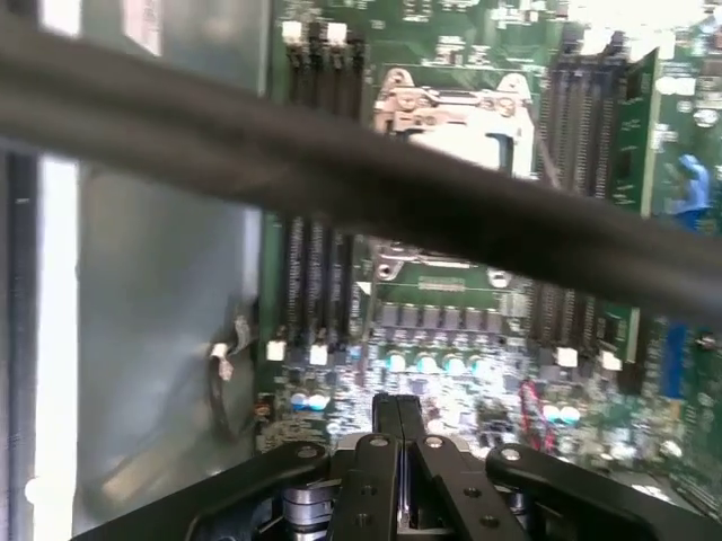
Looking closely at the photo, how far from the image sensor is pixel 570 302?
217mm

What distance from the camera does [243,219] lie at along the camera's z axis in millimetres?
211

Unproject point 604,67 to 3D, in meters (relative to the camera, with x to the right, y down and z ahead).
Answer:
(0.111, -0.096, 0.203)

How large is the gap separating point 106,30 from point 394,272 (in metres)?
0.153

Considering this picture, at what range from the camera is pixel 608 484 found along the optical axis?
0.310ft

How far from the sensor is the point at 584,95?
210 mm

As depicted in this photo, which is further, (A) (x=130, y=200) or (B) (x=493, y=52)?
(B) (x=493, y=52)

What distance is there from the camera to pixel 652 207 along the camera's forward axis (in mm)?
215

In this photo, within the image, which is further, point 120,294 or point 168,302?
point 168,302

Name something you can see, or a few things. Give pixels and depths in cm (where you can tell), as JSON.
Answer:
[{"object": "green circuit board", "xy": [429, 287], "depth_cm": 22.1}, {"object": "thick black cable", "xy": [339, 168]}]

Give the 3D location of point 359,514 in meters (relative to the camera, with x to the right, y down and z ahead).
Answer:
(0.000, 0.044, 0.081)

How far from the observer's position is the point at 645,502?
87mm

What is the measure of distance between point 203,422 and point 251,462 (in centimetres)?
7.6

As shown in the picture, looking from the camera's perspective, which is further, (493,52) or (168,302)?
(493,52)

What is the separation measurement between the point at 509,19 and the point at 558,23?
0.024 meters

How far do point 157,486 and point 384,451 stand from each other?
0.079 m

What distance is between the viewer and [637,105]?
0.628ft

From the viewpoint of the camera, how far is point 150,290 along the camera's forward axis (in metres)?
0.141
